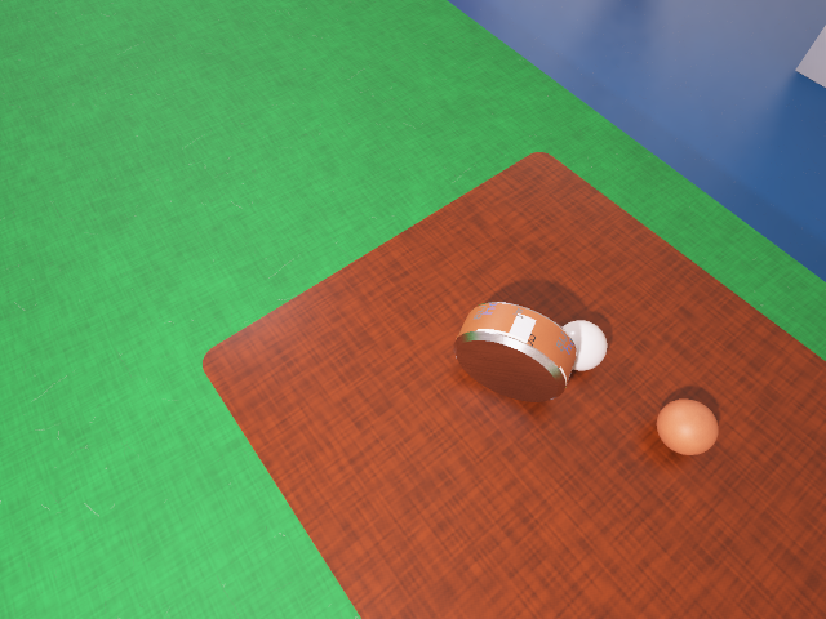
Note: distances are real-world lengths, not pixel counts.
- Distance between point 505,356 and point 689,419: 14 cm
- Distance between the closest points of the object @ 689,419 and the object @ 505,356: 7 cm
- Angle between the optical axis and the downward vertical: 32°
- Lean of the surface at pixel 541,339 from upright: 70°
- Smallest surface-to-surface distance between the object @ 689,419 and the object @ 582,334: 5 cm
